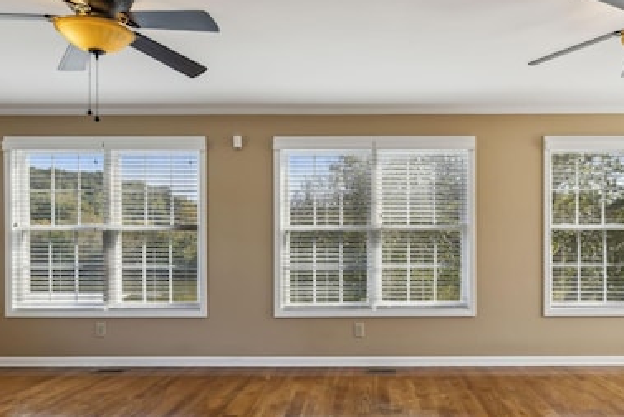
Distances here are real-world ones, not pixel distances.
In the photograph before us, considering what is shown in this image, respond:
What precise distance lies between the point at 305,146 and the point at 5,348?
375 cm

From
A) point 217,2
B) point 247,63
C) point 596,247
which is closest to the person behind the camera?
point 217,2

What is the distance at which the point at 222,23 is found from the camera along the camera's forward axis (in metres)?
3.26

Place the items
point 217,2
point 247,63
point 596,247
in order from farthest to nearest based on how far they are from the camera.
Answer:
point 596,247
point 247,63
point 217,2

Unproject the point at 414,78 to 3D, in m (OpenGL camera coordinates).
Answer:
(0.90, 1.11, -4.14)

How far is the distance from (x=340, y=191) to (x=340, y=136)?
1.85ft

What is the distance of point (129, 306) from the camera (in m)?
5.27

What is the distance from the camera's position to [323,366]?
4902 millimetres

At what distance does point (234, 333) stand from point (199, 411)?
1407 millimetres

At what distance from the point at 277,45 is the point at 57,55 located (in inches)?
67.4

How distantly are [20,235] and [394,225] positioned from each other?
3.92m

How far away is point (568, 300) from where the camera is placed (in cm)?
473

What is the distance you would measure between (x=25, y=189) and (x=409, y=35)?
435cm

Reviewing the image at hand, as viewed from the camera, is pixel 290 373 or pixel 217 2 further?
pixel 290 373

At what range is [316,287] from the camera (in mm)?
5070

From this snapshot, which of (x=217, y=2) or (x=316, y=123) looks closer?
(x=217, y=2)

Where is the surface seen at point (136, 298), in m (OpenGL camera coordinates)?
(-1.81, -0.96, -5.30)

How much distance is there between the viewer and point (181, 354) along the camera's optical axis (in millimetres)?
5144

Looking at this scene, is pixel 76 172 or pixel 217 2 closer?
pixel 217 2

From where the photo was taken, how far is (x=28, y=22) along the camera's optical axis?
335 centimetres

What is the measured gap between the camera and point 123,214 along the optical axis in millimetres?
5344

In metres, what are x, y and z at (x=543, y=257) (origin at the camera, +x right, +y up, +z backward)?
(2.42, -0.51, -4.75)

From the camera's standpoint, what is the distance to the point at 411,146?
498 centimetres
